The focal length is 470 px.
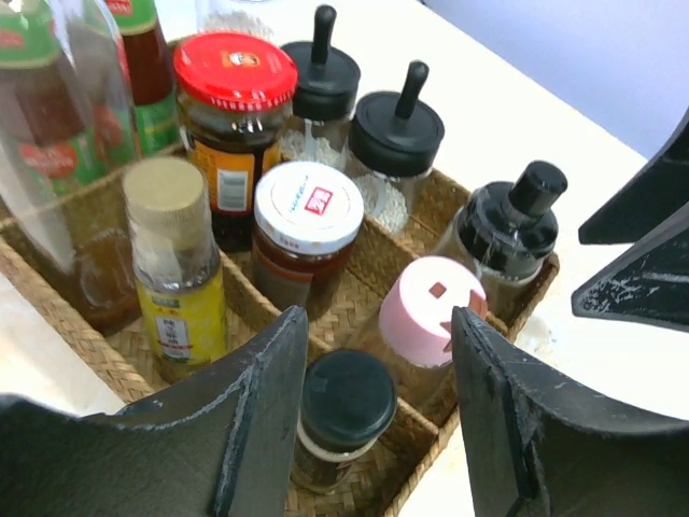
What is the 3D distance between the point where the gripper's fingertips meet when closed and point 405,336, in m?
0.08

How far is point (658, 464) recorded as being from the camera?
4.2cm

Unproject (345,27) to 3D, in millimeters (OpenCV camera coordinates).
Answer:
(1, -292, 587)

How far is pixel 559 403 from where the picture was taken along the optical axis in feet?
0.24

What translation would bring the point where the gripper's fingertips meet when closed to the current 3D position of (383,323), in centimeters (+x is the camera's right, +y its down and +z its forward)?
(1.0, 1.4, 9.0)

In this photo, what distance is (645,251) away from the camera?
0.19 m

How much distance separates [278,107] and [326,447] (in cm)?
17.7

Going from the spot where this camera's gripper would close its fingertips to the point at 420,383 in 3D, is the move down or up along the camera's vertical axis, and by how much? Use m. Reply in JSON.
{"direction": "down", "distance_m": 0.047}

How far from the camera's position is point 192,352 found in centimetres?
24.9

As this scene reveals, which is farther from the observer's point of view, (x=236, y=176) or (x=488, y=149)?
(x=488, y=149)

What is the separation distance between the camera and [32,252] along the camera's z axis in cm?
26.9

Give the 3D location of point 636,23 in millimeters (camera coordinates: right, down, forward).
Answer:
(370, -299, 558)

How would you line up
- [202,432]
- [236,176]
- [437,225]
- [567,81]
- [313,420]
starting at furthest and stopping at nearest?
[567,81], [437,225], [236,176], [313,420], [202,432]

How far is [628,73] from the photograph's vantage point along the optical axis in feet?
1.94

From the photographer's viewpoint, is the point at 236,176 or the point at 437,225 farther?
the point at 437,225

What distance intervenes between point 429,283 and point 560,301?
0.700 ft

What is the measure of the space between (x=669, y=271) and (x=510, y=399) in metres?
0.15

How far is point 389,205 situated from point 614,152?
379mm

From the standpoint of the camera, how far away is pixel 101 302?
10.88 inches

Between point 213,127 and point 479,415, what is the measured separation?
0.21 metres

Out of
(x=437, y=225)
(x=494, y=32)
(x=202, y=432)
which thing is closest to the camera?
(x=202, y=432)

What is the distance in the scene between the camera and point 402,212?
1.116ft

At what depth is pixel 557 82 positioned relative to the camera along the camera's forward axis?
26.18 inches

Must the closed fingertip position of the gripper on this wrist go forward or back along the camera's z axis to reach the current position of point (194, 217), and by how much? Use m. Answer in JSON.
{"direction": "forward", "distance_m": 0.032}

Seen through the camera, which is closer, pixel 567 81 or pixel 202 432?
pixel 202 432

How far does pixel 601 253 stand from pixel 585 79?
0.34m

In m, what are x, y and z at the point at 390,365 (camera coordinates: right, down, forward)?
(0.024, 0.057, 0.245)
